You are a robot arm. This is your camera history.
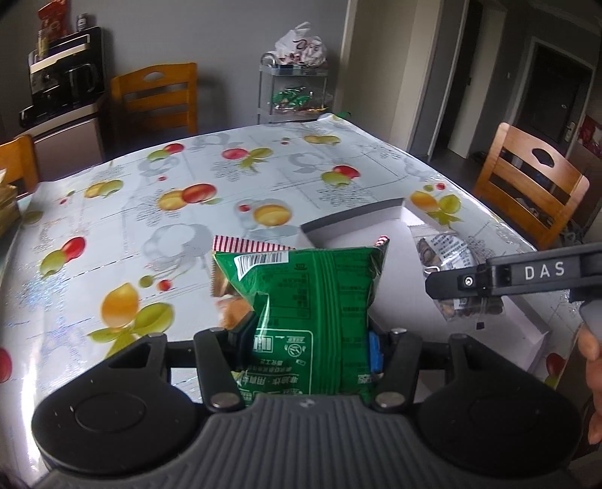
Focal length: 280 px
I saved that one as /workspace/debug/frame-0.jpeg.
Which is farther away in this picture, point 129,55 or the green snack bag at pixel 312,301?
Point 129,55
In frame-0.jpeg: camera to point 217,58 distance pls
1117 mm
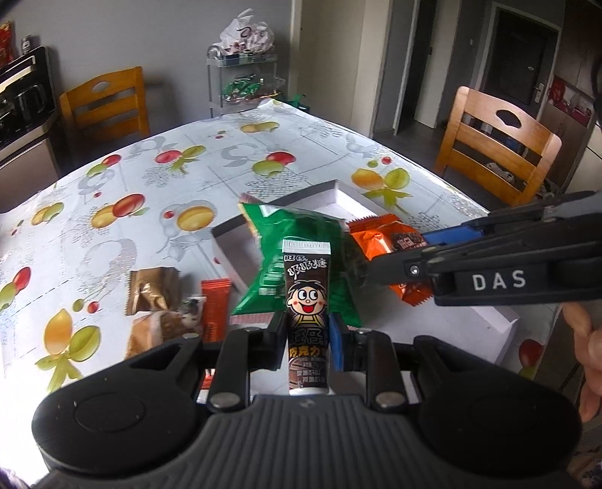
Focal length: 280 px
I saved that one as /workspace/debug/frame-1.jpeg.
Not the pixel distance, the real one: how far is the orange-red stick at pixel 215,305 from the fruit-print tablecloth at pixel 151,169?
351 mm
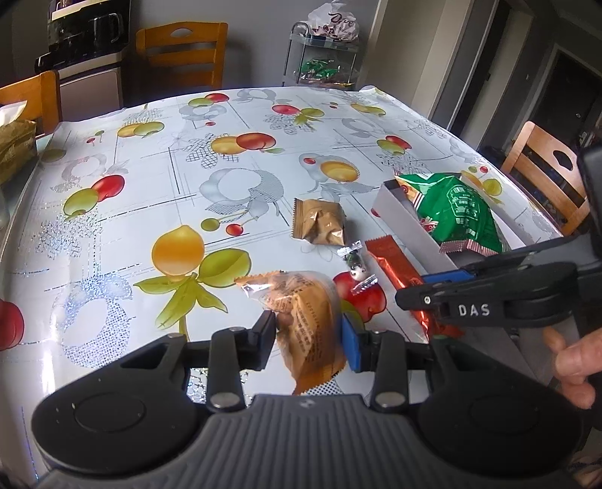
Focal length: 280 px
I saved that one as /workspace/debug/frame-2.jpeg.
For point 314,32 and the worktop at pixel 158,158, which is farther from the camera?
Point 314,32
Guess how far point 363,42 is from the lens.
1343 mm
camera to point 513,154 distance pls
835 mm
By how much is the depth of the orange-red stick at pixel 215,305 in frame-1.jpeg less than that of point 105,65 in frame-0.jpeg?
570 mm
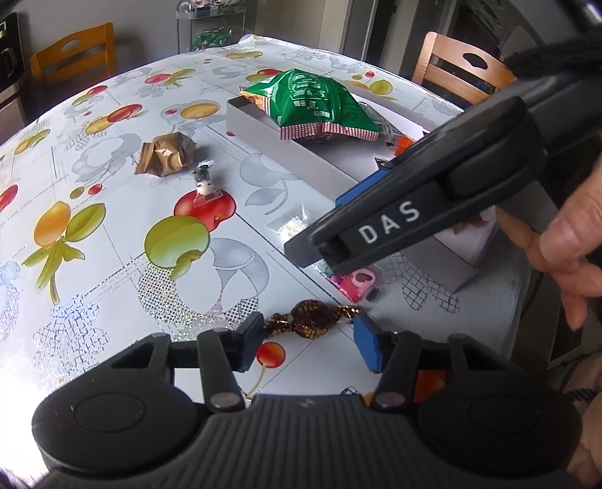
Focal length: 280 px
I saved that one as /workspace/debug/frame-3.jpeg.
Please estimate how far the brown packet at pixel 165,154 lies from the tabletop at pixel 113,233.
88 mm
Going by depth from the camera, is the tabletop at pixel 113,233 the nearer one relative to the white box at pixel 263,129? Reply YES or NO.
YES
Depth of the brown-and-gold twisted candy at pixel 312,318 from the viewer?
168 mm
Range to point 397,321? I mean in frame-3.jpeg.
182 mm
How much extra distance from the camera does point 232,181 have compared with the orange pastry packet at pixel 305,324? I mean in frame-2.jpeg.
192 mm
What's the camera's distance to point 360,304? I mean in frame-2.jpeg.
243 mm
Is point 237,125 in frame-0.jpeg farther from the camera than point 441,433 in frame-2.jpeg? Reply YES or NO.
YES
